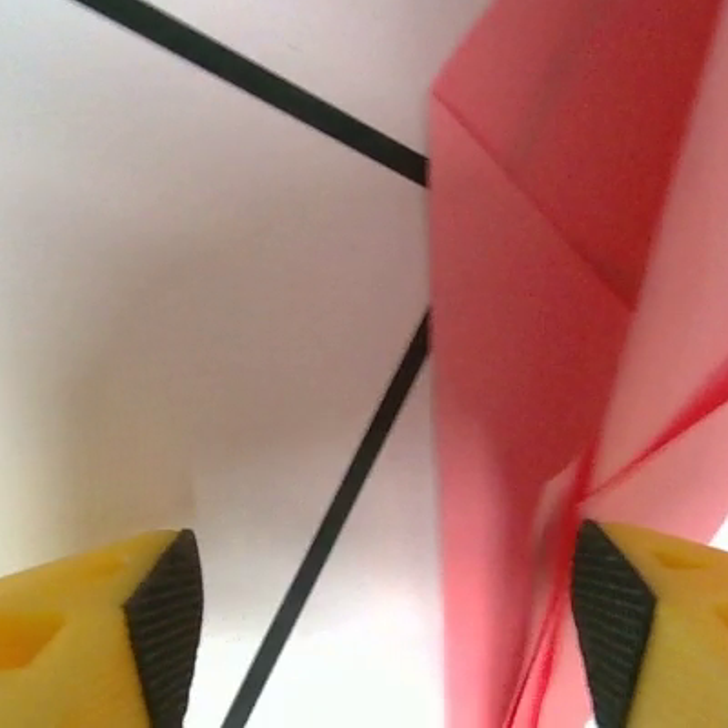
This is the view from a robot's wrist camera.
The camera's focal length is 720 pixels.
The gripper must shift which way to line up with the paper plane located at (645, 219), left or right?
Right.
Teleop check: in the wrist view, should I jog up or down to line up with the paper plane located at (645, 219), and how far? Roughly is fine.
Up 3 cm.
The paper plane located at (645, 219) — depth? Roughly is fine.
12 cm.
